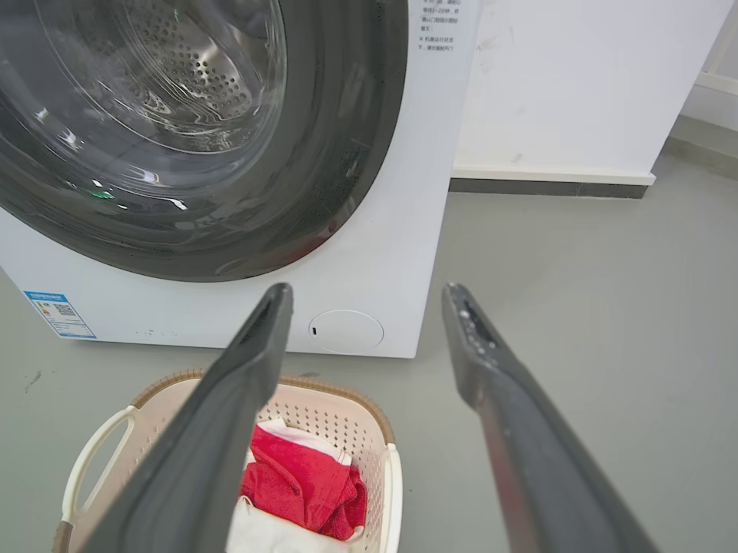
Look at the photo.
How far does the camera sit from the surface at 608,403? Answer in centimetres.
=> 60.6 centimetres
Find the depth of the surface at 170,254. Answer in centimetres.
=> 43.8 centimetres
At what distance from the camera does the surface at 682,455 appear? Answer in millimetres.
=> 547 millimetres
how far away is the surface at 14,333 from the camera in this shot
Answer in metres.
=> 0.685 metres
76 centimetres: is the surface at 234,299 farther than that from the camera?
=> no
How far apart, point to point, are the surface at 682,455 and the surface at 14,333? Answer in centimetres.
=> 114.8 centimetres
